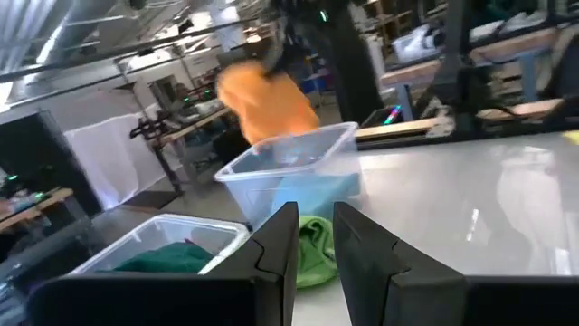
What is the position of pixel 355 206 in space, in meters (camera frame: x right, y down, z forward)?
(0.123, 0.076, 0.561)

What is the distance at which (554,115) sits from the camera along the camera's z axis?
54.1cm

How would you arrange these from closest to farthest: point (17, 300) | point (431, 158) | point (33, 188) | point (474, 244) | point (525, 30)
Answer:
point (474, 244) < point (431, 158) < point (525, 30) < point (17, 300) < point (33, 188)

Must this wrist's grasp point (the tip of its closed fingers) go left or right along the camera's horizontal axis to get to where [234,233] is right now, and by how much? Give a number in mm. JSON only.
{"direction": "left", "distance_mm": 77}

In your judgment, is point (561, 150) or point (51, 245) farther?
point (51, 245)

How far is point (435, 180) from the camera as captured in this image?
553 millimetres

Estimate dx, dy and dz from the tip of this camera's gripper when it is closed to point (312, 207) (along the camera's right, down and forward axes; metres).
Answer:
(0.025, 0.052, 0.388)

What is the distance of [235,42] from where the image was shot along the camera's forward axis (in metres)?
5.17

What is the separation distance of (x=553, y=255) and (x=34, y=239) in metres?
3.40

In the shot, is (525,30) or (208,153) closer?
(525,30)

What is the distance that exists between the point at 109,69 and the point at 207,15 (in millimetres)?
1797

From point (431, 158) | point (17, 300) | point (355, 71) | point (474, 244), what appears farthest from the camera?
point (355, 71)

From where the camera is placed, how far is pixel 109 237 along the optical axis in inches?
135.61

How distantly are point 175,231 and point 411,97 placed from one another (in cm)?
171.0

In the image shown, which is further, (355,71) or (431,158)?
(355,71)

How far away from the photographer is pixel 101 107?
13.849 ft

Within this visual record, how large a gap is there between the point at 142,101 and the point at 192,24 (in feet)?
5.16

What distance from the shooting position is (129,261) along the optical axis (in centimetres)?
34.8

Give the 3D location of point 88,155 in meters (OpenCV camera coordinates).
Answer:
(-2.776, -0.145, 3.965)

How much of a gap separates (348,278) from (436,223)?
0.43 m

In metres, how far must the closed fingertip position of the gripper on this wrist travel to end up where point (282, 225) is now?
0.03

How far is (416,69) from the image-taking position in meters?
1.57

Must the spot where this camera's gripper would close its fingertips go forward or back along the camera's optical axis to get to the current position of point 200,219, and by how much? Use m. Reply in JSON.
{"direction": "forward", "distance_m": 0.300}

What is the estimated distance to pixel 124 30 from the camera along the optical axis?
442.4cm

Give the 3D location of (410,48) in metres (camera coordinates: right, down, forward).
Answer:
(0.679, -0.672, 1.667)

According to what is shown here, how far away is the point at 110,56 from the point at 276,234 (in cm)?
539.5

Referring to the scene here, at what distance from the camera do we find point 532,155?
511mm
